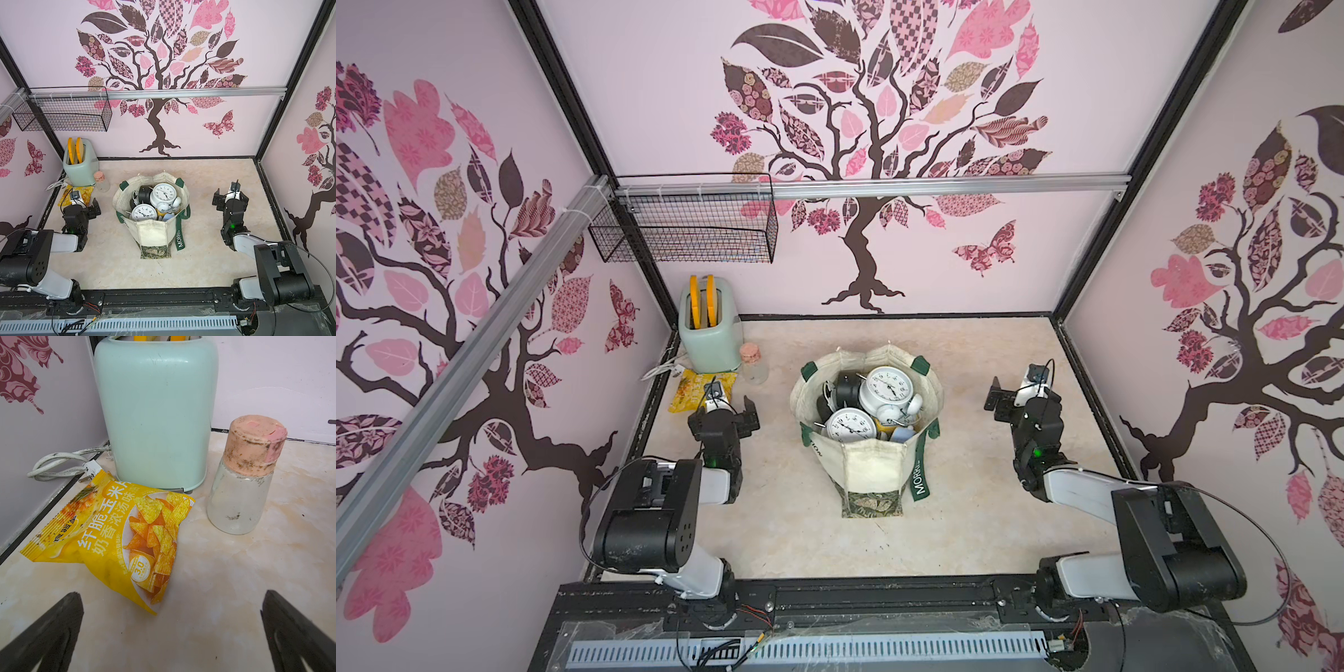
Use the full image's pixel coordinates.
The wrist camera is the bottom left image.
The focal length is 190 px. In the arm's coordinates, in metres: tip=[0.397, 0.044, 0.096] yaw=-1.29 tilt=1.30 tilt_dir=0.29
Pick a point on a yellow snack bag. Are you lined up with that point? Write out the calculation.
Yellow snack bag: at (125, 536)
Spot straight below the gripper: (170, 644)
Offset right in the image ≈ -0.040 m
Offset up in the image ≈ 0.069 m
Image right, in the arm's axes = (cos(yaw), sin(yaw)) = (cos(-1.29), sin(-1.29)) = (0.277, -0.961)
Image up, in the arm's axes = (-sin(yaw), cos(yaw)) = (0.961, 0.277)
Move = offset right · image right + offset up · image up = -0.040 · (0.277, -0.961) + 0.069 · (0.961, 0.277) = (0.055, 0.058) m
Target = tip + move = (0.397, 0.044) + (0.055, 0.058) = (0.452, 0.102) m
Length of the move = √(0.055² + 0.058²) = 0.080 m
Lined up (within 0.02 m)? 0.080 ≥ 0.02, so no
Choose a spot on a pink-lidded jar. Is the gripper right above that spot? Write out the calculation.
Pink-lidded jar: at (240, 487)
Spot straight below the gripper: (170, 644)
Offset right in the image ≈ 0.069 m
Offset up in the image ≈ 0.102 m
Image right, in the arm's axes = (cos(yaw), sin(yaw)) = (cos(-1.29), sin(-1.29)) = (0.277, -0.961)
Image up, in the arm's axes = (-sin(yaw), cos(yaw)) = (0.961, 0.277)
Move = offset right · image right + offset up · image up = 0.069 · (0.277, -0.961) + 0.102 · (0.961, 0.277) = (0.117, -0.038) m
Target = tip + move = (0.397, 0.044) + (0.117, -0.038) = (0.514, 0.006) m
Length of the move = √(0.117² + (-0.038)²) = 0.123 m
Lined up (within 0.02 m)? 0.123 ≥ 0.02, so no
